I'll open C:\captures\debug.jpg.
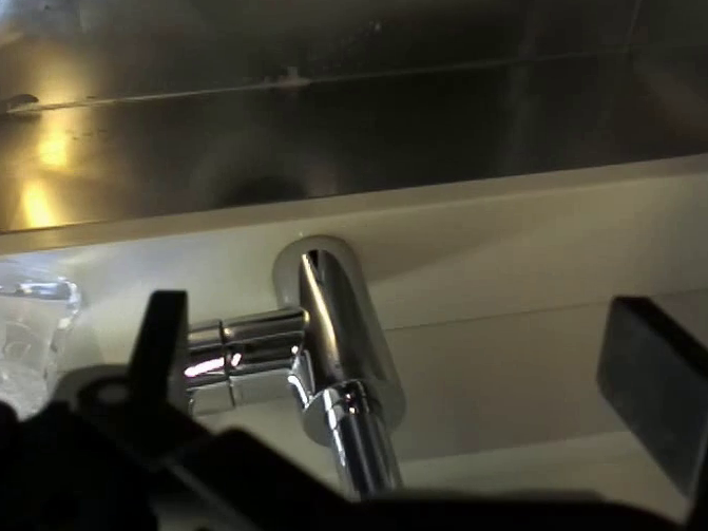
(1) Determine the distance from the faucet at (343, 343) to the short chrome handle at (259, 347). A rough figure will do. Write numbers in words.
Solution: Forty-three millimetres.
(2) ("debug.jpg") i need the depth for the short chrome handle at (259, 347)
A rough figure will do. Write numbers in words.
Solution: Three hundred ninety-six millimetres.
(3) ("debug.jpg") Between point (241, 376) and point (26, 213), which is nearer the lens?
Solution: Point (241, 376).
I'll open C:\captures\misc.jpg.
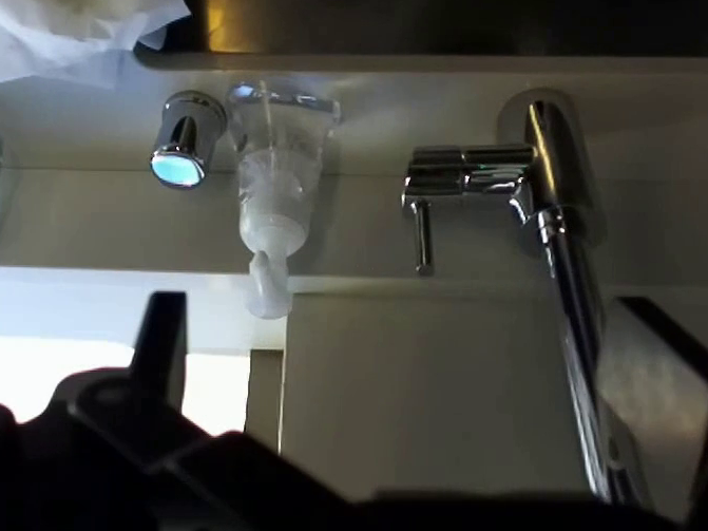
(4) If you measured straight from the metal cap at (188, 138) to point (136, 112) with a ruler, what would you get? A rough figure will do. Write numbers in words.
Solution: Sixty-one millimetres.
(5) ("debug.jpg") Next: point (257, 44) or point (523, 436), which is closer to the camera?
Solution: Point (523, 436).
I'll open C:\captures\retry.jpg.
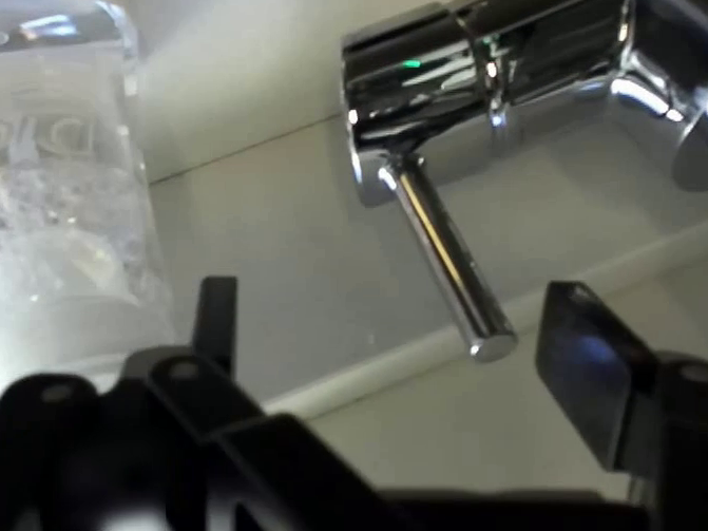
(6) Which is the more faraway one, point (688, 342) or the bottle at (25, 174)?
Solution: Point (688, 342).
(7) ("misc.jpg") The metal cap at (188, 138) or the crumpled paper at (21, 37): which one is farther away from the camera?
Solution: The metal cap.
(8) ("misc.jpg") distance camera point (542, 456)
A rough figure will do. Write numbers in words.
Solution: Five hundred three millimetres.
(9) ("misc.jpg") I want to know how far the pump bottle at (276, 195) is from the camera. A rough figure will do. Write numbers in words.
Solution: Four hundred seventy-four millimetres.
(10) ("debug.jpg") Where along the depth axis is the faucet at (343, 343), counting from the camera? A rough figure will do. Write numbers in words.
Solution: Three hundred ninety-seven millimetres.
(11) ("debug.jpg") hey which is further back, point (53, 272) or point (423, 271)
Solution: Point (423, 271).
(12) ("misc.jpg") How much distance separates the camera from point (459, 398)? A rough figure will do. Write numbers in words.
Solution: Five hundred twenty-four millimetres.
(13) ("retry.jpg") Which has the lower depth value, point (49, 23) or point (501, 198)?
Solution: Point (49, 23).
